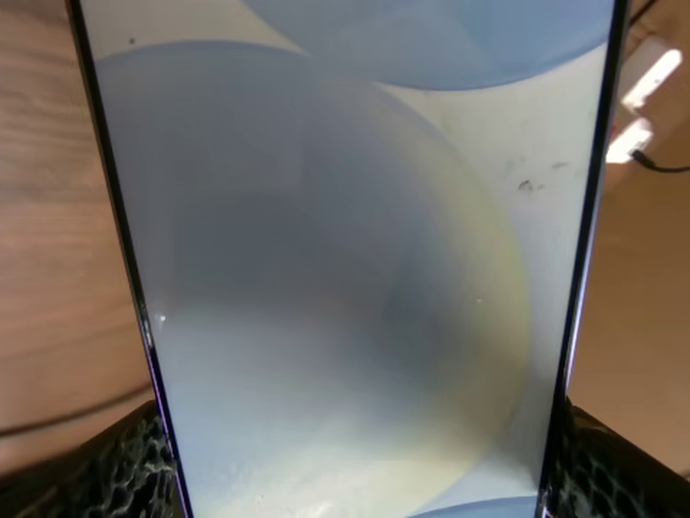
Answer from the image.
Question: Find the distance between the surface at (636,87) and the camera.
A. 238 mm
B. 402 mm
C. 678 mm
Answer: B

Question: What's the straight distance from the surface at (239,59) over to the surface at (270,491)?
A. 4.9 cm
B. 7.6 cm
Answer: B

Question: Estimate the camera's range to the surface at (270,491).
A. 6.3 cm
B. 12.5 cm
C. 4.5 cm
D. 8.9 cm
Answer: D

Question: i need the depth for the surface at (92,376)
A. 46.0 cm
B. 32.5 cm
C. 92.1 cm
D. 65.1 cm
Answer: B

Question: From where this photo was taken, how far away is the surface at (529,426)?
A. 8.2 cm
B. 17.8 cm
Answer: A

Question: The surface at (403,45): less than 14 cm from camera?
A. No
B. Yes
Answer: B

